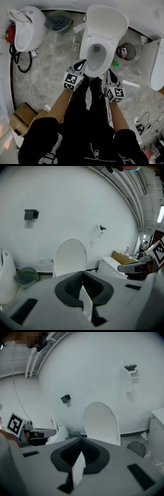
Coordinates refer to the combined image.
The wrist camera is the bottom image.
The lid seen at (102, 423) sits forty-six centimetres from the camera.
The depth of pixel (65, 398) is eighty-six centimetres.
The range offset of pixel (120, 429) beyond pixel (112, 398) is eleven centimetres.
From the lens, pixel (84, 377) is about sixty-five centimetres away.
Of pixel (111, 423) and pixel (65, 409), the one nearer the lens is pixel (111, 423).
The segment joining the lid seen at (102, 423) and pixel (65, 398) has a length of seventy-five centimetres.
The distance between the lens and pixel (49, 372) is eighty-nine centimetres.
